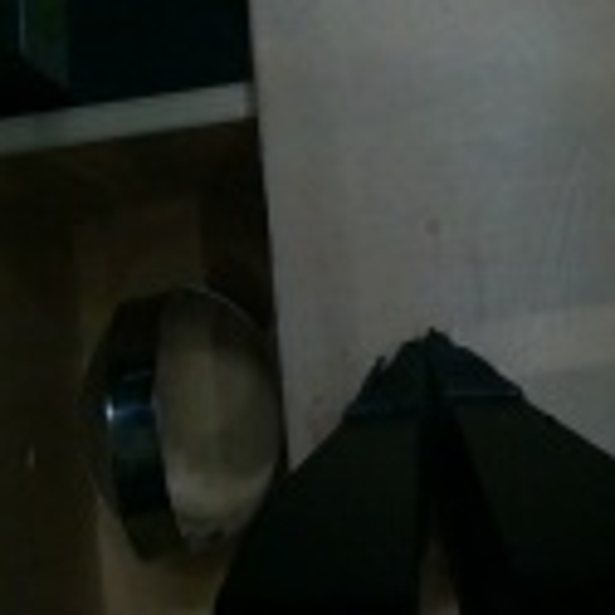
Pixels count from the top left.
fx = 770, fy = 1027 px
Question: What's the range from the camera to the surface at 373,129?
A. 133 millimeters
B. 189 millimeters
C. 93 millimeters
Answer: A

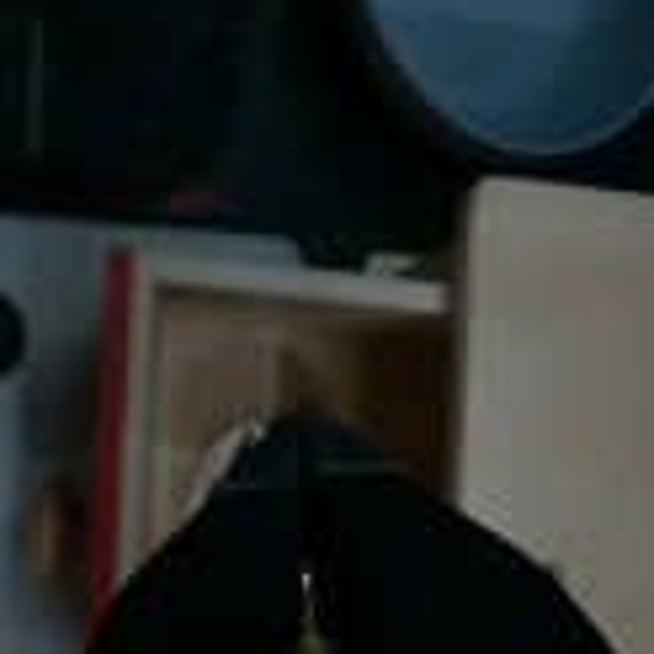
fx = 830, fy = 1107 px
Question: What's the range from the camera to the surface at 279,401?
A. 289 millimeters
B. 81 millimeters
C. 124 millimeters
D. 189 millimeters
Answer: A

